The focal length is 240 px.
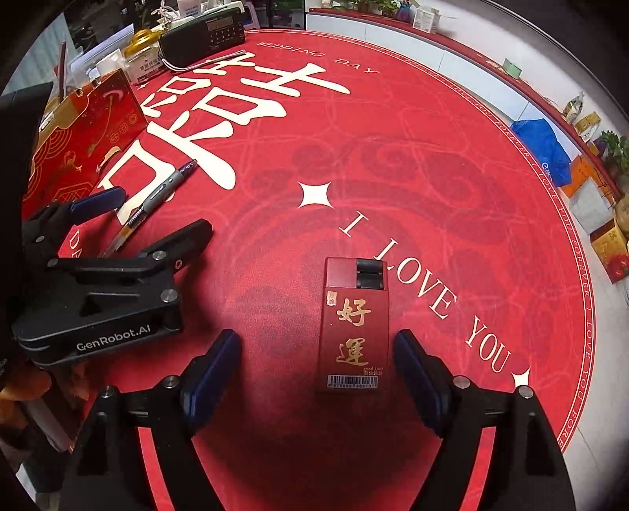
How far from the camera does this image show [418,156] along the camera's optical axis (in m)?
0.168

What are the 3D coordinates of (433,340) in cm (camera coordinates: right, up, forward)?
(6.4, -4.0, 11.9)

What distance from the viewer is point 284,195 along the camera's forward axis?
15.1 centimetres

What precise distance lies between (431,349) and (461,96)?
33.0cm

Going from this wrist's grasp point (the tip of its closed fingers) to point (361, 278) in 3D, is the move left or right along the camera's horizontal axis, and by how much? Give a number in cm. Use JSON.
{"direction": "right", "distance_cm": 2.1}

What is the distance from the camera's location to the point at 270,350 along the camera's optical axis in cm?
11.7

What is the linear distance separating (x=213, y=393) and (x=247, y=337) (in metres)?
0.046

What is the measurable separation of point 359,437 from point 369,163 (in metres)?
0.176

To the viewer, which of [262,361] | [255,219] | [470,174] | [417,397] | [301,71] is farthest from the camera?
[301,71]

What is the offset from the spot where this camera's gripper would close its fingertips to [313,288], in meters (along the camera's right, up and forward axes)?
(-0.003, 0.026, 0.000)

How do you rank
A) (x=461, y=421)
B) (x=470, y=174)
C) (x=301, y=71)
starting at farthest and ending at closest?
(x=301, y=71), (x=470, y=174), (x=461, y=421)

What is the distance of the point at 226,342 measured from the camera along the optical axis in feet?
0.316

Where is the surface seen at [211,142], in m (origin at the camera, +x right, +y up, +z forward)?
(-0.091, 0.109, 0.174)

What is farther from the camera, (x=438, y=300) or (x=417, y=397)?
(x=438, y=300)

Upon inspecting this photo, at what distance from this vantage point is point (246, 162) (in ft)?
0.533

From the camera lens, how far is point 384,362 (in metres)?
0.106

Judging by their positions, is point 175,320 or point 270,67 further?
point 270,67

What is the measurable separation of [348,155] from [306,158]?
32 mm

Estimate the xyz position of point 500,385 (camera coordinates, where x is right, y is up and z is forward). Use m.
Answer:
(0.116, -0.074, 0.107)

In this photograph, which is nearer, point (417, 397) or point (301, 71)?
point (417, 397)

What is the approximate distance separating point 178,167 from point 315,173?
4.52 inches

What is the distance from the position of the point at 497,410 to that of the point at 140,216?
0.226 m

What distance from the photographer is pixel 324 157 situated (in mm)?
164

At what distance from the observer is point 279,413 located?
106 millimetres

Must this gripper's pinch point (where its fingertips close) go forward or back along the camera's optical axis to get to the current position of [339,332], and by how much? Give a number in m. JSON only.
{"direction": "back", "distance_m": 0.018}

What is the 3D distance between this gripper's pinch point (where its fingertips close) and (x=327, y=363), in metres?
0.025

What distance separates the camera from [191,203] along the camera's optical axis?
150mm
